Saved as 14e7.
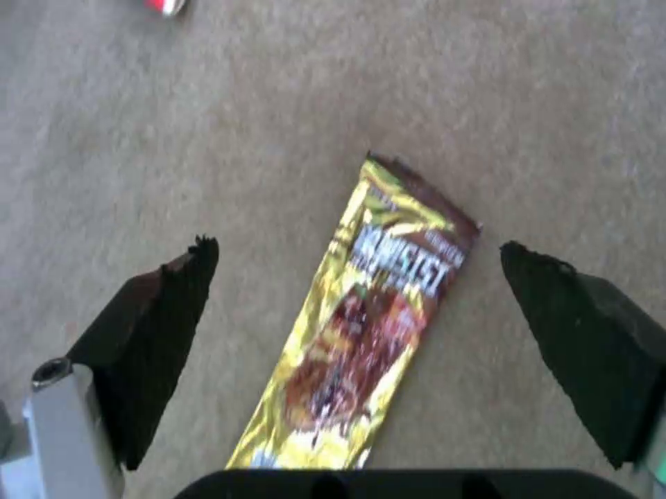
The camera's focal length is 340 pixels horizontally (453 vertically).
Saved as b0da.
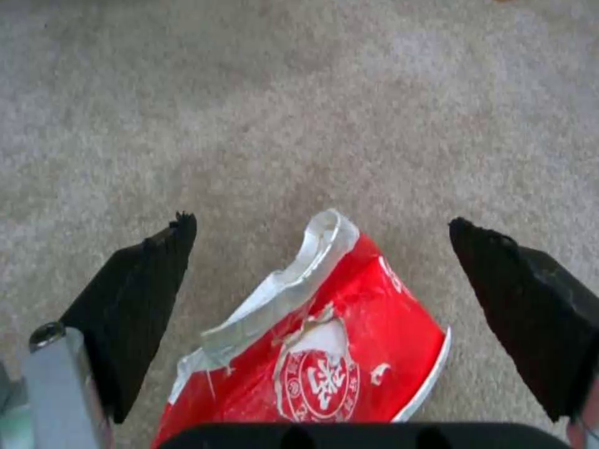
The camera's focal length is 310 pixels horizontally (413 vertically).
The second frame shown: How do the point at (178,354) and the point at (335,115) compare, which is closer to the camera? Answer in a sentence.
Of the point at (178,354) and the point at (335,115), the one in front from the camera's view is the point at (178,354).
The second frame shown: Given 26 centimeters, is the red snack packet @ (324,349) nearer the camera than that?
yes
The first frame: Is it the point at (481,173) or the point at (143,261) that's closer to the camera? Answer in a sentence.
Of the point at (481,173) and the point at (143,261), the shallower in depth is the point at (481,173).
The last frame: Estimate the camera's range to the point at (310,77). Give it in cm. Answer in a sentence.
The scene depth at the point at (310,77) is 28.8 centimeters.
